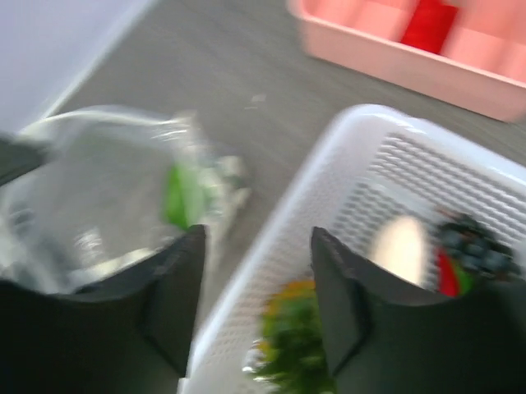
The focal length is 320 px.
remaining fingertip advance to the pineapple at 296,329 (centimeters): 1.0
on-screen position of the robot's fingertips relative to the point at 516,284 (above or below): above
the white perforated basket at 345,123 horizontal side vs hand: right
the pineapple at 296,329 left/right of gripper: right
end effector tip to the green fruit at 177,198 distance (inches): 9.3
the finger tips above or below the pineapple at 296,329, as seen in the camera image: above
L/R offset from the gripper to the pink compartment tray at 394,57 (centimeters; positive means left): -14.8
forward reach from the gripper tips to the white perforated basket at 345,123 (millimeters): 171
